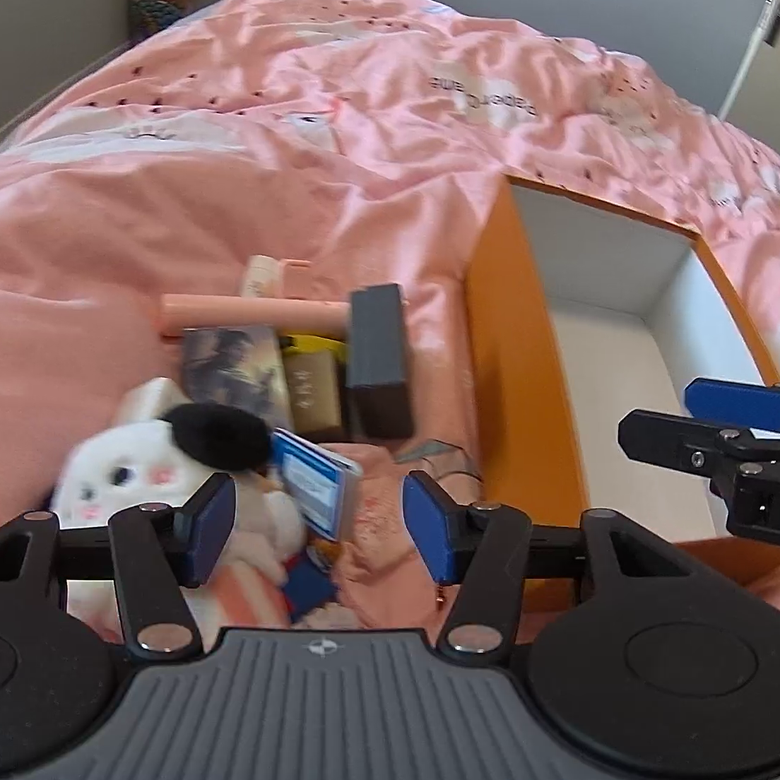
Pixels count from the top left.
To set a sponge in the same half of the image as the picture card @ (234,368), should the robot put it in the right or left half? left
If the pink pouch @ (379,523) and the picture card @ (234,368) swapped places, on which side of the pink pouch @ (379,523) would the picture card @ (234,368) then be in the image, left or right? right
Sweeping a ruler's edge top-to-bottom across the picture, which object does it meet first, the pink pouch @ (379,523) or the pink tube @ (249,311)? the pink tube
